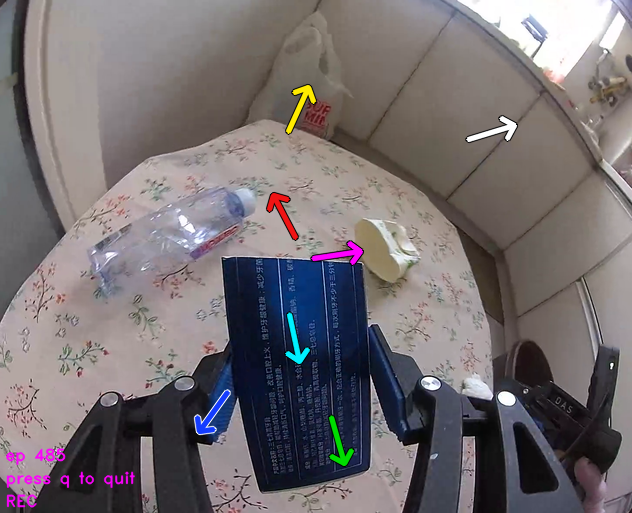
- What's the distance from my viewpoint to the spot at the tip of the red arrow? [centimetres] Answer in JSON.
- {"estimate_cm": 35.1}
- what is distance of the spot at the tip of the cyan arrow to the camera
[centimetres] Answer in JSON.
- {"estimate_cm": 9.4}
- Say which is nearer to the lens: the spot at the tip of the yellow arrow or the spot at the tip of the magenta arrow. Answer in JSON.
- {"estimate": "spot at the tip of the magenta arrow"}
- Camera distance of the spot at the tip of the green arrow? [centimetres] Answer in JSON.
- {"estimate_cm": 9.4}
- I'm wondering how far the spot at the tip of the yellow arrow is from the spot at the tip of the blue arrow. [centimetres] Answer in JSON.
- {"estimate_cm": 83.2}
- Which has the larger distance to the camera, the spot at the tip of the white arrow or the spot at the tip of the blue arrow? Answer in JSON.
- {"estimate": "spot at the tip of the white arrow"}
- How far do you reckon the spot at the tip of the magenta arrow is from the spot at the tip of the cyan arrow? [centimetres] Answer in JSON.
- {"estimate_cm": 26.6}
